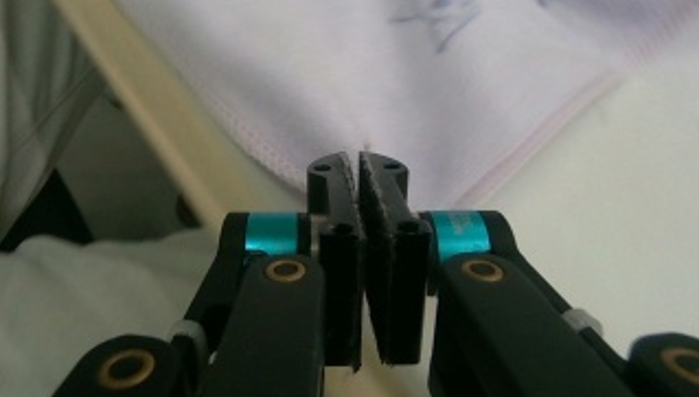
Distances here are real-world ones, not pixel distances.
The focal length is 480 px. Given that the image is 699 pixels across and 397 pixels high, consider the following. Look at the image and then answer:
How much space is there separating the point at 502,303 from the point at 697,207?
0.388 ft

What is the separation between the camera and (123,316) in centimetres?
20.7

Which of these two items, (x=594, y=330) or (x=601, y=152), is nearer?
(x=594, y=330)

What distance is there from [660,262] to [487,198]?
5.5 centimetres

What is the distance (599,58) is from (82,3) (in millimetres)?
182

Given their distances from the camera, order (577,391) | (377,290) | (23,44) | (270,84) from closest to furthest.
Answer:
1. (577,391)
2. (377,290)
3. (270,84)
4. (23,44)

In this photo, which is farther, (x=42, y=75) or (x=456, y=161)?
(x=42, y=75)

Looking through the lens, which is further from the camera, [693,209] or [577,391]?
[693,209]

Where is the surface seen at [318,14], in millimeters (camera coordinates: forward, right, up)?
(143, -10, 56)

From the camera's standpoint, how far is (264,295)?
6.3cm

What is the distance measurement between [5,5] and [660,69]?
1.157ft

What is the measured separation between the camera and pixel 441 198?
0.127 metres

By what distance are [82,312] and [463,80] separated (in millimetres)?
192

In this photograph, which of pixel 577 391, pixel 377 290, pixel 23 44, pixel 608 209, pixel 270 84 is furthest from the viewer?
pixel 23 44

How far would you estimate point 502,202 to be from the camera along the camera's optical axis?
0.415ft

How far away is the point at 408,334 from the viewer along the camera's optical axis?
0.269 feet

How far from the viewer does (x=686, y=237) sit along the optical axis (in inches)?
5.64

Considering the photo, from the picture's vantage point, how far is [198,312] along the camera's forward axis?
68 millimetres

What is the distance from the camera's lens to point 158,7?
0.136m

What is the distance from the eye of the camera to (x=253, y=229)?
0.080 meters

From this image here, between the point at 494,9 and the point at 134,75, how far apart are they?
116 millimetres

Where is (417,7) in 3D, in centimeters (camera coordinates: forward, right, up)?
(15.2, 2.1, 6.1)

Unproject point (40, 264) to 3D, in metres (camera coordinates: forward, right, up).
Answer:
(0.228, -0.156, -0.034)
